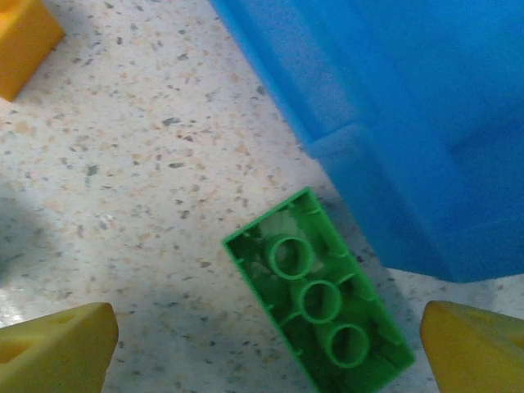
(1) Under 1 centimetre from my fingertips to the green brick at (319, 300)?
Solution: nope
